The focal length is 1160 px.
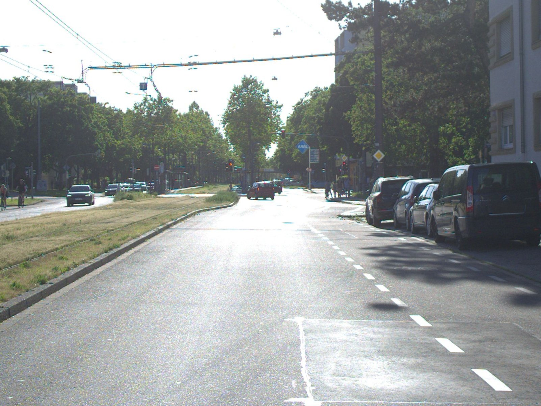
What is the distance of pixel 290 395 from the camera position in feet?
28.3

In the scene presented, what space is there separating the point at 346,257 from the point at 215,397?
1567 centimetres

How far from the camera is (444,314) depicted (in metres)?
14.3

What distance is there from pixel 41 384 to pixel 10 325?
3.78m

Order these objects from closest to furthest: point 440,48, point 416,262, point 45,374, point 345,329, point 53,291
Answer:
1. point 45,374
2. point 345,329
3. point 53,291
4. point 416,262
5. point 440,48

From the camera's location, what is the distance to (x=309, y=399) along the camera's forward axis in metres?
8.41

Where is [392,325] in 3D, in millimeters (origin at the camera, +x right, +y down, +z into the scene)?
(1370, 1370, 13043)

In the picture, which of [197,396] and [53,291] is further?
[53,291]

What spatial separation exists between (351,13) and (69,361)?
46.7 meters

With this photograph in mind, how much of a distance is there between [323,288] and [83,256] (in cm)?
630

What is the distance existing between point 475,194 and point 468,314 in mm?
11234

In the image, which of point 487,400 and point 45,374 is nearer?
point 487,400

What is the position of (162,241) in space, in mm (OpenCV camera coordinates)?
(-2766, 985, 29577)

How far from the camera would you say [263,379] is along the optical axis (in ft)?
30.7

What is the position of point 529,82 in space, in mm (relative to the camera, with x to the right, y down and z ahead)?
(8542, -3947, 38265)

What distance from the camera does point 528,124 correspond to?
38459 millimetres

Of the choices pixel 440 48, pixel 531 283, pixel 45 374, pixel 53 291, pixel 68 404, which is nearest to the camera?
pixel 68 404

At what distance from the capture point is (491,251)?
83.8 ft

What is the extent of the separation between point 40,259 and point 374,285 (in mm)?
6217

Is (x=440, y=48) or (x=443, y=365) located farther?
(x=440, y=48)

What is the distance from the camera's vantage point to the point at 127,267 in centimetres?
2084

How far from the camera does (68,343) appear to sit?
11.1 meters

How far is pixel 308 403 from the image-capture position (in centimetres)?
832
